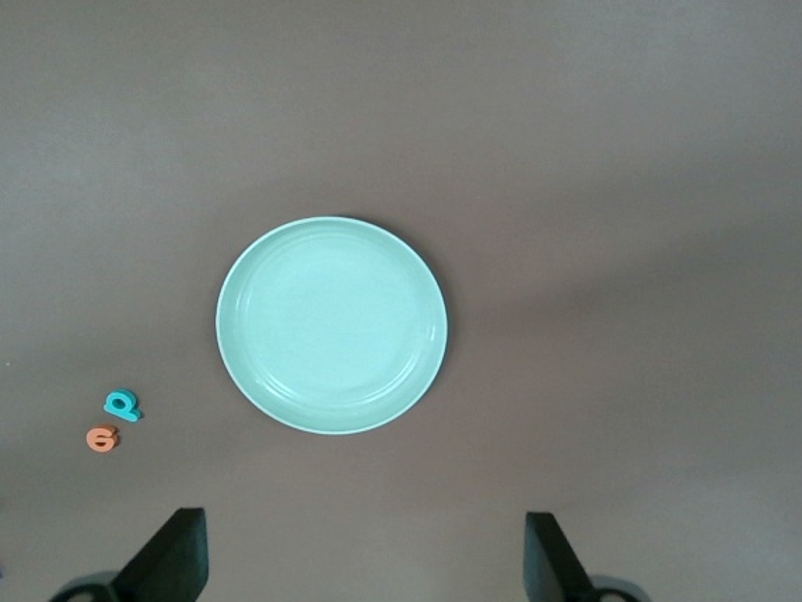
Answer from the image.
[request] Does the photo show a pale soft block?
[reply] Nope
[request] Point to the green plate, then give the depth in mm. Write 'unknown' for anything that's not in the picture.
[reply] [329, 326], 487 mm
